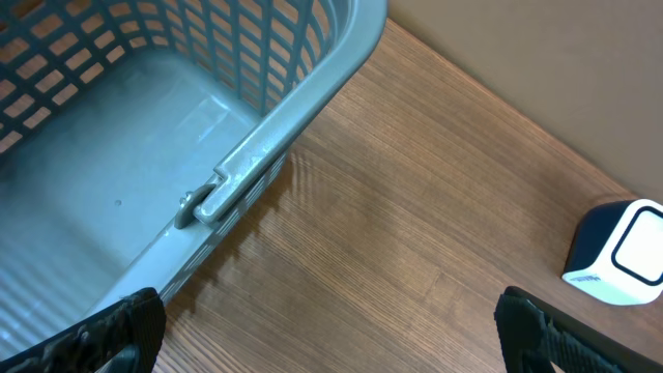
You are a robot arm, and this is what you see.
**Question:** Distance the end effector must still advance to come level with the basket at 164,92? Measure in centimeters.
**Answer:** Something like 34.2 cm.

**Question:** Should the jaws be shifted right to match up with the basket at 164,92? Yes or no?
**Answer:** No.

